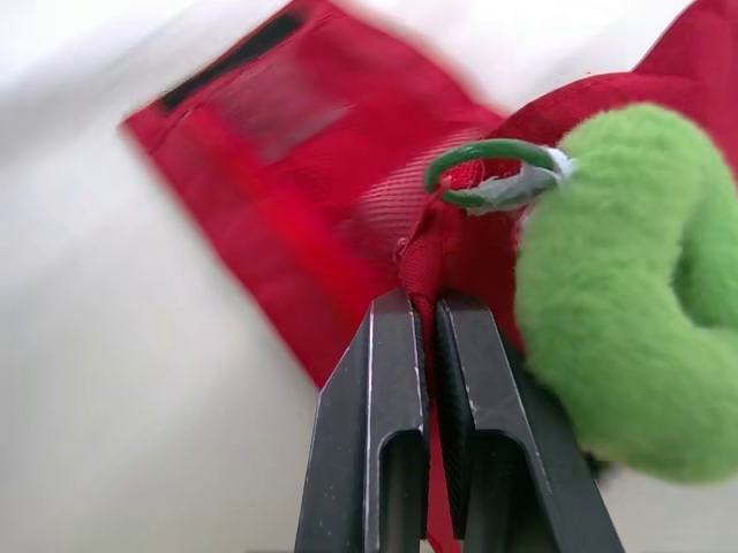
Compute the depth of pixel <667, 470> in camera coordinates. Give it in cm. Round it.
6 cm

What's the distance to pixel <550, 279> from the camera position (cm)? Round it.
7 cm

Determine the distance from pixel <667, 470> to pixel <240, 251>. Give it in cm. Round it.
20 cm

